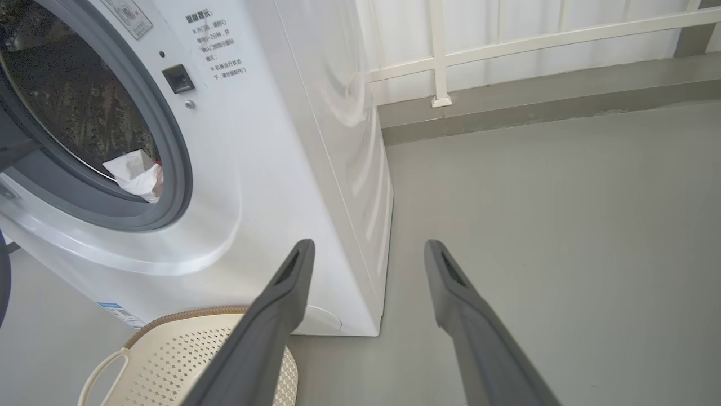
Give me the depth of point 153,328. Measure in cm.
47.7 cm
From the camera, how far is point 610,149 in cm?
74.3 cm
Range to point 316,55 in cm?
30.1 cm
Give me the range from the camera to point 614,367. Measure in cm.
38.5 cm
